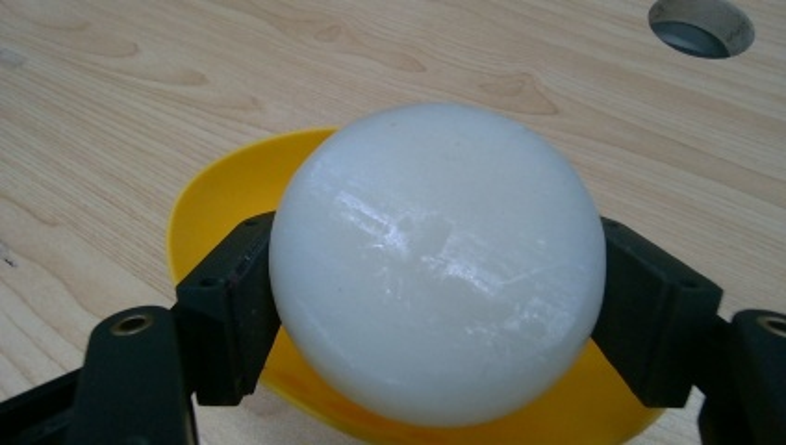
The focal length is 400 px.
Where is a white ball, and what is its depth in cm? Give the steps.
Pixel: (438, 251)
Edge pixels: (271, 265), (603, 265)
Size in the image = 603 - 271 = 332 px
True size ≈ 6.2 cm
Distance = focal length * true size / size in the image = 400 * 6.2 / 332 = 7.5 cm
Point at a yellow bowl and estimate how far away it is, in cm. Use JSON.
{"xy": [208, 208], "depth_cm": 10.6}
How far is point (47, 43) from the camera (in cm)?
22.6
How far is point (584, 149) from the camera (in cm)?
17.7
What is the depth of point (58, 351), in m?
0.15
